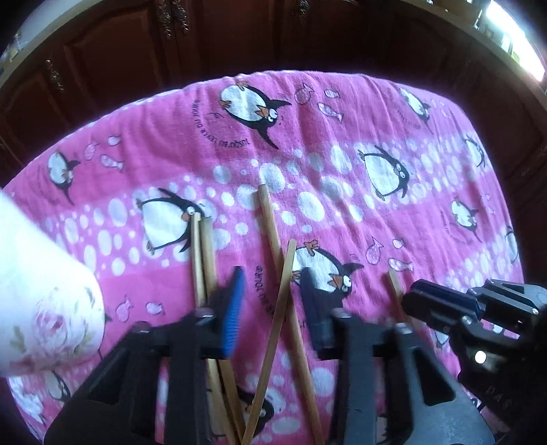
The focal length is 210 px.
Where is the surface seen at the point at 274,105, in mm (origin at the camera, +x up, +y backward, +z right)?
(95, -151, 3)

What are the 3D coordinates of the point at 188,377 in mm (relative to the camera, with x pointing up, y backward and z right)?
(-47, -49, -25)

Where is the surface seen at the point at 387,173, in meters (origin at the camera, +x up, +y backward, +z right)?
(0.048, -0.171, 0.109)

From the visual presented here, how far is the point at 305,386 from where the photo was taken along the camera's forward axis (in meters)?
0.10

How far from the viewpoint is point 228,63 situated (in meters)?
0.56

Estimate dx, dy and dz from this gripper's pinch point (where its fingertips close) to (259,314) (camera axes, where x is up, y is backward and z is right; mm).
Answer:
(-23, 5, -7)

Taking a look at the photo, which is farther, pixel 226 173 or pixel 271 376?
pixel 226 173

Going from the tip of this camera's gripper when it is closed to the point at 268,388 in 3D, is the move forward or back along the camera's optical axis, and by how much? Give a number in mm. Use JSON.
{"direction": "back", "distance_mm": 27}

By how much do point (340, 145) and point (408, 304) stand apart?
0.444ft

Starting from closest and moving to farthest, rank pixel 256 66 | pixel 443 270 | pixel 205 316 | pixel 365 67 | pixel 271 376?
pixel 205 316
pixel 271 376
pixel 443 270
pixel 256 66
pixel 365 67

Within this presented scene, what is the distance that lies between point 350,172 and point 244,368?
0.17 metres

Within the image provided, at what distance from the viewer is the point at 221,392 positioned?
0.10 metres

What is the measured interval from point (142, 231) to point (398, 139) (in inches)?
9.80

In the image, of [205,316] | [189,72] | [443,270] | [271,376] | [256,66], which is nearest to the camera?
[205,316]

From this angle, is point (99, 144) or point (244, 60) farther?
point (244, 60)

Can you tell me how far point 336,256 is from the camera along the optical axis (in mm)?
143

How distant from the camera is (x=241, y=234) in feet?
0.48

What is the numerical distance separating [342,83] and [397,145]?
0.08 m

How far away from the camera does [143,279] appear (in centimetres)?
12.9

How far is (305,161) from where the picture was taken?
0.16m

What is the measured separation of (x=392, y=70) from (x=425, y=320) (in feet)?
3.06

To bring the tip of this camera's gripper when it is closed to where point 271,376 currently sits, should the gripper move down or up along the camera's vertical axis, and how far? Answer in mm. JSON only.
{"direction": "down", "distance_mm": 61}

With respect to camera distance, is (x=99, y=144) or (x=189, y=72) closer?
(x=99, y=144)

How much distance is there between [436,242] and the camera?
0.15 meters

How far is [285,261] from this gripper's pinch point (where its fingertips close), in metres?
0.02

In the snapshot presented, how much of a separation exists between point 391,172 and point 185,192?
0.604ft

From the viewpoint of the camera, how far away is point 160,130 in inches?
5.42
